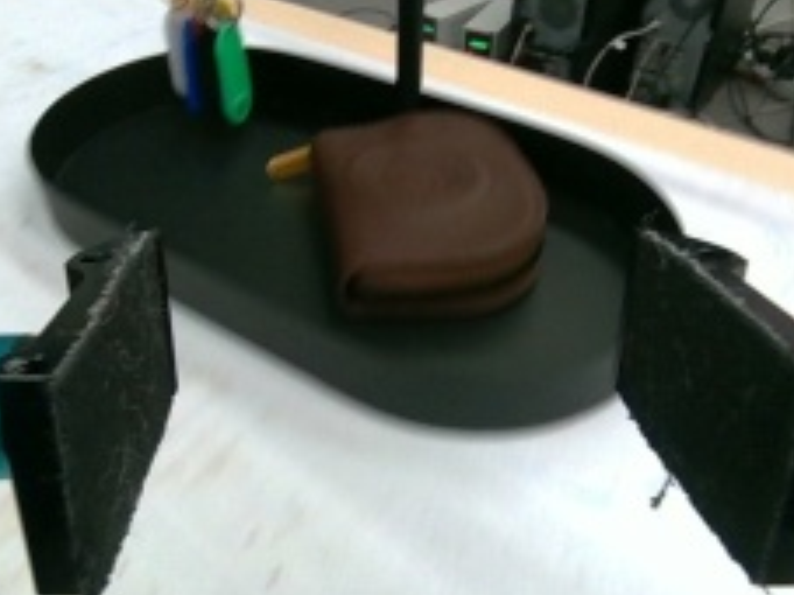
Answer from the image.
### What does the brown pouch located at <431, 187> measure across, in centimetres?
About 8.3 cm, judging by the image.

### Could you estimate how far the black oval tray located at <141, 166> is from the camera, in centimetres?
Somewhere near 37.6 cm.

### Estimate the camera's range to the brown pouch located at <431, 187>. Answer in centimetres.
That's 30.0 cm.

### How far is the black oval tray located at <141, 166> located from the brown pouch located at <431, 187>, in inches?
roughly 6.1 in

